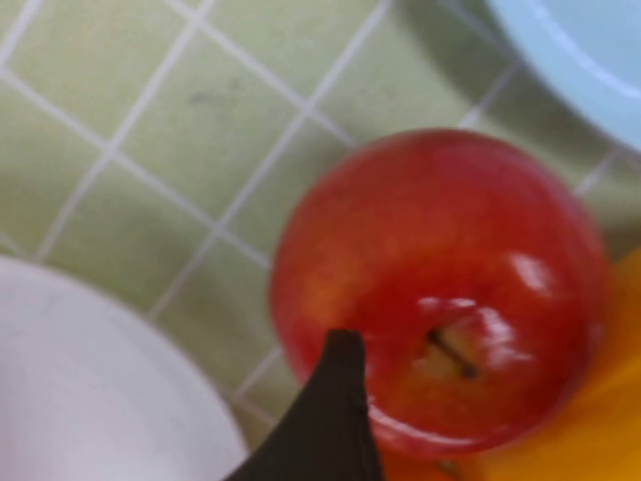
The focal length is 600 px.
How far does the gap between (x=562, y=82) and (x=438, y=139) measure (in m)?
0.04

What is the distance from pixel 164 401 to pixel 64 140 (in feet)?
0.32

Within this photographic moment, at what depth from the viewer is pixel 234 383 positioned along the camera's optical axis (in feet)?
0.71

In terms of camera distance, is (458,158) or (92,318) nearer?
(458,158)

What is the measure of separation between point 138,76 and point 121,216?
0.05 meters

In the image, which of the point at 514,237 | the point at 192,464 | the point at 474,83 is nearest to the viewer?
the point at 514,237

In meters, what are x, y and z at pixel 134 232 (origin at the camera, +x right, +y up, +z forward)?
(-0.061, 0.005, 0.202)

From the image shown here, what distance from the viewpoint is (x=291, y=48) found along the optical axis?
180 millimetres

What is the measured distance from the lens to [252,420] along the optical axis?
21.9cm

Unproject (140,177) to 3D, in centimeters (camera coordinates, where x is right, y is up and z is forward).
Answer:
(-5.7, 2.3, 19.7)

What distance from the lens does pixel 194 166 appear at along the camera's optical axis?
19.4 centimetres

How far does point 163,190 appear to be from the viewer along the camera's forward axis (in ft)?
0.65

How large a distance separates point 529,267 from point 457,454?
4.7 cm

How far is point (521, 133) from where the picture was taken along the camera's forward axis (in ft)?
0.59

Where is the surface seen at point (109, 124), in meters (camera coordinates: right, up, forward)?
(-0.065, 0.039, 0.193)

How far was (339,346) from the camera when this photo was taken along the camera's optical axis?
0.10m

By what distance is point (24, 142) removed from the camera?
0.646ft

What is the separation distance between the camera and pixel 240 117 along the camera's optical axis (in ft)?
0.61

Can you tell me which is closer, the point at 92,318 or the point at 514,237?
the point at 514,237

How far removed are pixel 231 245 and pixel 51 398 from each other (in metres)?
0.09

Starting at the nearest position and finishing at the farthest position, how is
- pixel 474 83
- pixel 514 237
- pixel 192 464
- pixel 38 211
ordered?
pixel 514 237 < pixel 474 83 < pixel 38 211 < pixel 192 464

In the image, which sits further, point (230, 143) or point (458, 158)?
point (230, 143)

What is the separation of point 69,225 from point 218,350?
6.5 centimetres
